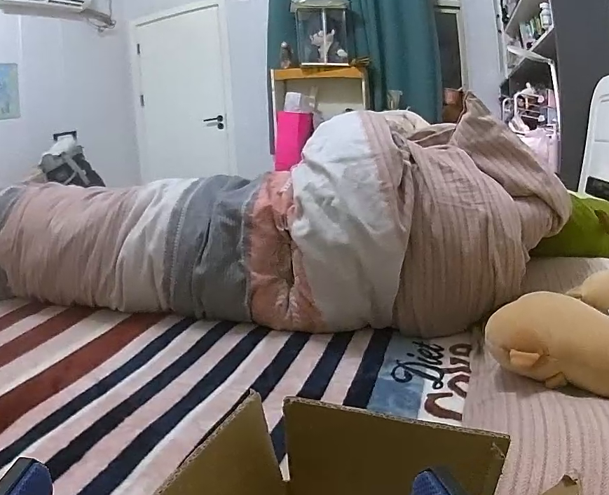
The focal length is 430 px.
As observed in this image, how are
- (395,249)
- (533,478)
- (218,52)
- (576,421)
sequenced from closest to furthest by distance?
(533,478), (576,421), (395,249), (218,52)

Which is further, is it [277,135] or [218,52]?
[218,52]

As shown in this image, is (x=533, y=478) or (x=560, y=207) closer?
(x=533, y=478)

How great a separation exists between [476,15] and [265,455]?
319.9cm

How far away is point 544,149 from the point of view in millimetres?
1324

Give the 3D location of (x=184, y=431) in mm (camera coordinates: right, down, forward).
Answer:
(-137, 212, 453)

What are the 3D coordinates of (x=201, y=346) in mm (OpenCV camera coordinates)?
(-167, 160, 672)

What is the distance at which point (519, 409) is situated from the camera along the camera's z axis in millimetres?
385

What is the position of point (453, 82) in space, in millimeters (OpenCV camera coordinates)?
(1081, -1204, 2786)

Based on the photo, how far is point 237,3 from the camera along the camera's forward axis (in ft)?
9.847

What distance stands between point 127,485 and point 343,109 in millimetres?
2870

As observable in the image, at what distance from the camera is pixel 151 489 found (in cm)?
35.4

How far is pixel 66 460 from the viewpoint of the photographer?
0.378 m

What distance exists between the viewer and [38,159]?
2.525 meters

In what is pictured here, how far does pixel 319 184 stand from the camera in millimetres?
649

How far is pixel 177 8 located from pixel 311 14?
47.88 inches

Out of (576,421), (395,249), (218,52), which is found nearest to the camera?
(576,421)

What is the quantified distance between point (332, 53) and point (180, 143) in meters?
1.497

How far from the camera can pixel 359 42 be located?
9.048ft

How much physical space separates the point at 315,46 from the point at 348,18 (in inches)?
12.43

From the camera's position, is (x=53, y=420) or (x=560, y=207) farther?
(x=560, y=207)

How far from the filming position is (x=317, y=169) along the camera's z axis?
26.18 inches

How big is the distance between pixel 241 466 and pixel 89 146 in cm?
332.7
